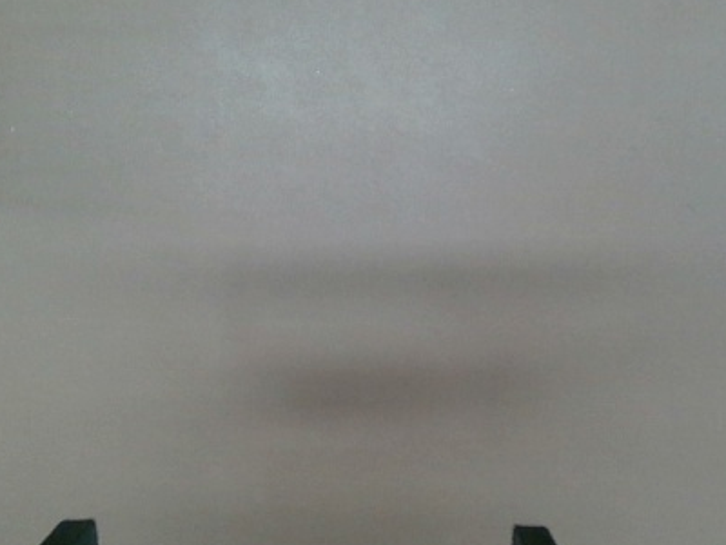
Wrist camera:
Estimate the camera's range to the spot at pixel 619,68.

Approximately 535 millimeters

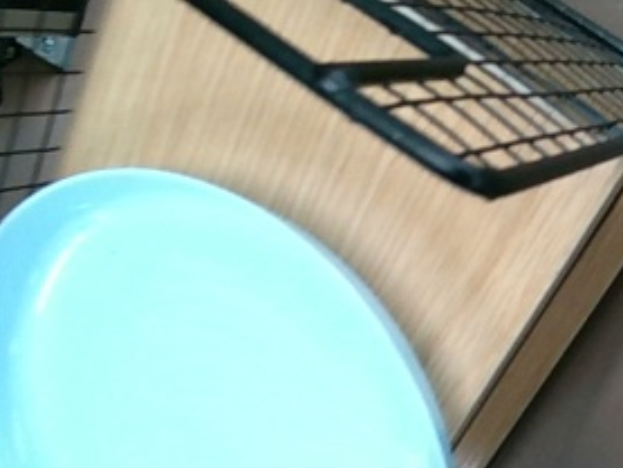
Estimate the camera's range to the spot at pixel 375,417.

Approximately 247 millimeters

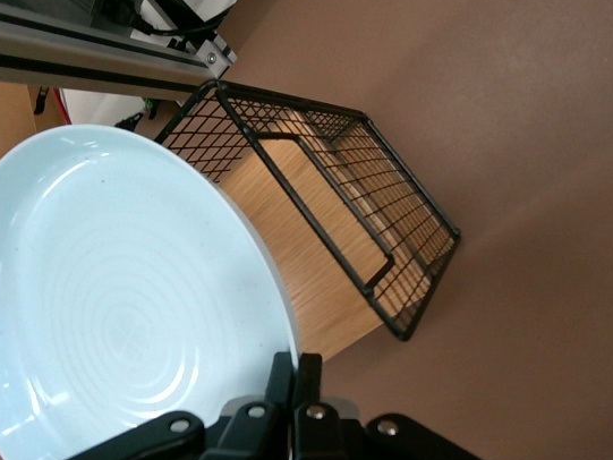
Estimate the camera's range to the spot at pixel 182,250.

Approximately 178 millimeters

